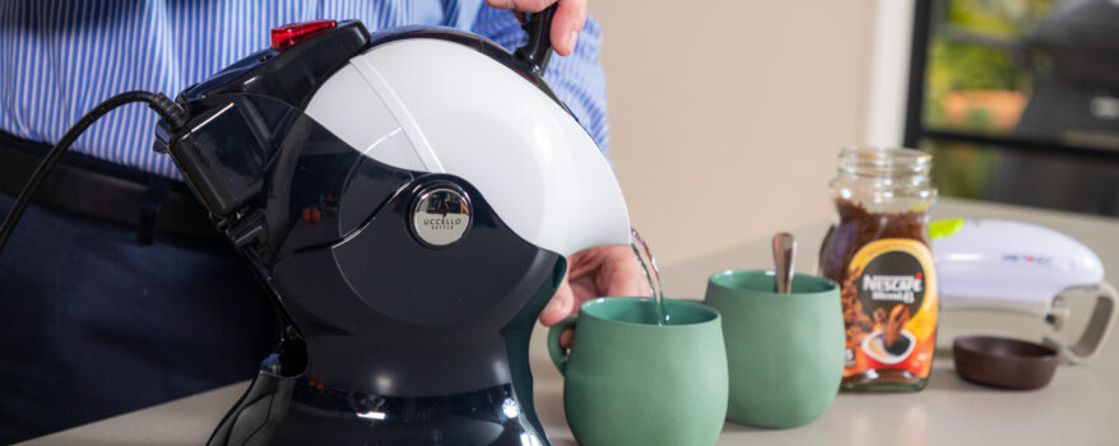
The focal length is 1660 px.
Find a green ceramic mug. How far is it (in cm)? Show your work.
Pixel: (779, 347)
Endpoints: (764, 272), (795, 426)
Apparent span = √((795 - 764)² + (426 - 272)²) = 157 px
Physical span ≈ 9.8 cm
Depth = focal length · physical span / apparent span = 1660 · 9.8 / 157 = 103.6 cm
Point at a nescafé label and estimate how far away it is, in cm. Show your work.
Pixel: (891, 307)
Endpoints: (887, 368), (894, 238)
Apparent span = √((894 - 887)² + (368 - 238)²) = 130 px
Physical span ≈ 8.7 cm
Depth = focal length · physical span / apparent span = 1660 · 8.7 / 130 = 111.1 cm
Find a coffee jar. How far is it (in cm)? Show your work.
Pixel: (883, 266)
Endpoints: (878, 149), (888, 389)
Apparent span = √((888 - 878)² + (389 - 149)²) = 240 px
Physical span ≈ 16.2 cm
Depth = focal length · physical span / apparent span = 1660 · 16.2 / 240 = 112.0 cm
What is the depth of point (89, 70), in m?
1.147
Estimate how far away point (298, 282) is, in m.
0.905
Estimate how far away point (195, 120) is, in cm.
87.7
